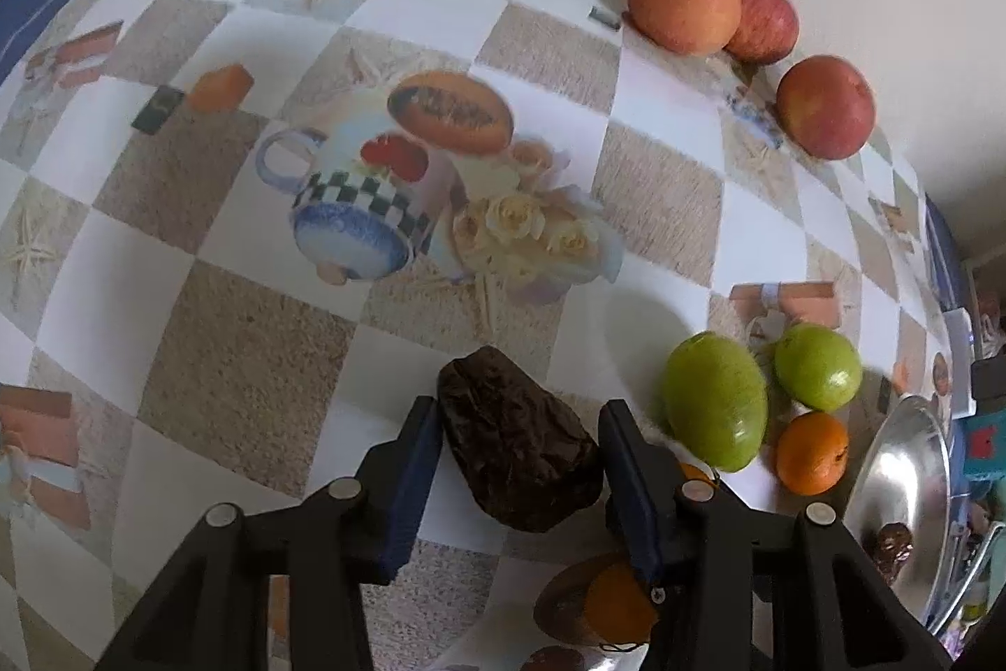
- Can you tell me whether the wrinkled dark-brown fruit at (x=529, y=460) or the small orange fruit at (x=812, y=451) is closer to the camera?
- the wrinkled dark-brown fruit
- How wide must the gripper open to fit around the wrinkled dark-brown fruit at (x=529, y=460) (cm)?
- about 3.5 cm
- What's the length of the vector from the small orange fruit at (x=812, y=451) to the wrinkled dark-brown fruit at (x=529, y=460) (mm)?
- about 135 mm
